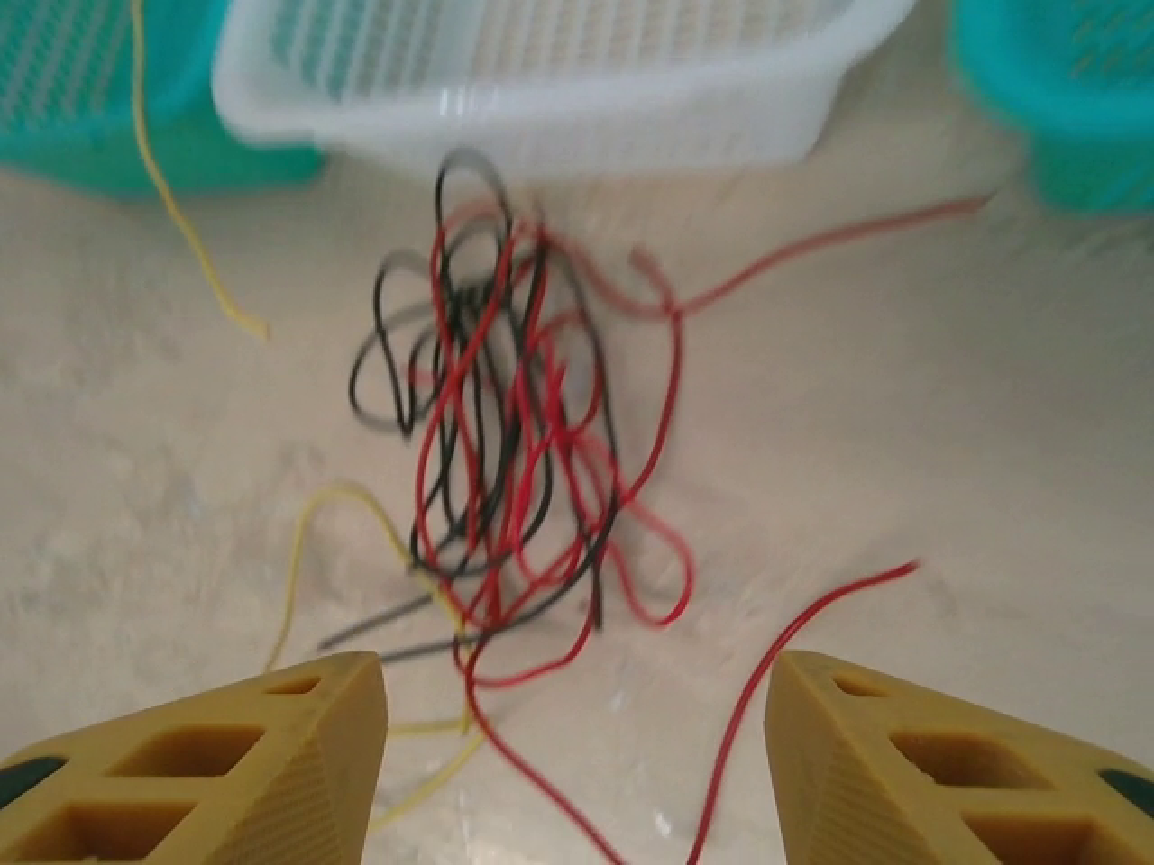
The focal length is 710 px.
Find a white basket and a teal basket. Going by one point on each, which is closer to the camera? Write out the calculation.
White basket: at (554, 85), depth ≈ 22.1 cm
Teal basket: at (1100, 139), depth ≈ 16.4 cm
Comparison: 16.4 < 22.1
Closer to the camera: teal basket
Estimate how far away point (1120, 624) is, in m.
0.220
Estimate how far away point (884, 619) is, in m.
0.245
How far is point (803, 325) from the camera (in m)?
0.281
